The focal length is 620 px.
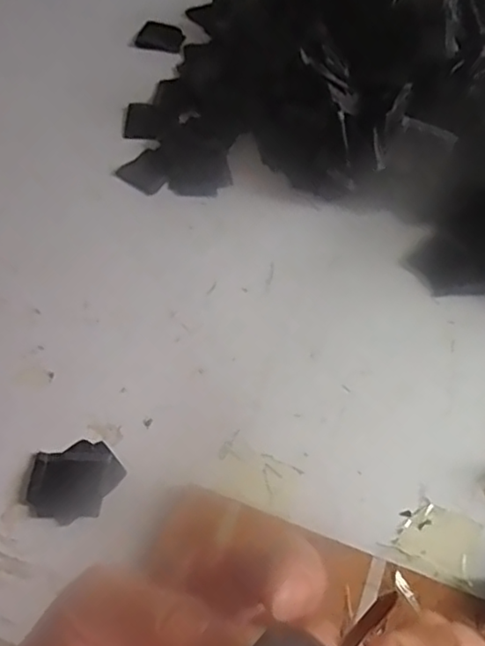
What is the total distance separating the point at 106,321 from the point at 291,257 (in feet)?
0.578

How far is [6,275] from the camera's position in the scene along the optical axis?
1.798ft

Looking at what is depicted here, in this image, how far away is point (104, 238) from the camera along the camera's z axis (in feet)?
1.881

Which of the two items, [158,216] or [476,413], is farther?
[158,216]

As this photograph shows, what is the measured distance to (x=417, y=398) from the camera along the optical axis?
0.484m

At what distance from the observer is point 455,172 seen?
0.564 metres

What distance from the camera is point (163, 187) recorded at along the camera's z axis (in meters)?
0.613

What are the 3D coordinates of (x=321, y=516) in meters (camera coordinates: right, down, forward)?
(0.055, 0.135, 0.427)

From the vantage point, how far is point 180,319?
0.528m

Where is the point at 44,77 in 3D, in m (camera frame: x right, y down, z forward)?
(-0.217, -0.268, 0.694)

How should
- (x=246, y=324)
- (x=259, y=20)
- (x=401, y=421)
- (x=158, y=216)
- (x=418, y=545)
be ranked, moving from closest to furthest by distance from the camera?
(x=418, y=545)
(x=401, y=421)
(x=246, y=324)
(x=158, y=216)
(x=259, y=20)

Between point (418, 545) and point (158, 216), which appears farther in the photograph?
point (158, 216)

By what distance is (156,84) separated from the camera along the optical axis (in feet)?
2.307

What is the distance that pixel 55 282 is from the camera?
54.4 centimetres

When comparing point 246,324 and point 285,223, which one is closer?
point 246,324

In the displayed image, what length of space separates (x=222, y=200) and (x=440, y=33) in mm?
241

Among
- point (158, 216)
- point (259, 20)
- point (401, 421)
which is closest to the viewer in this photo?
point (401, 421)

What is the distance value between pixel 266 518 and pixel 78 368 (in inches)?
7.64

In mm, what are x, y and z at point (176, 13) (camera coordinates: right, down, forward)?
(-80, -375, 772)

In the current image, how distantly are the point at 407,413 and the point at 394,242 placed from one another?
0.582ft

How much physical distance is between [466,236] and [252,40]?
315mm

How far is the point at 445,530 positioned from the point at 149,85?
55.2 centimetres

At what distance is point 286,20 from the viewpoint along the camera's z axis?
664 mm
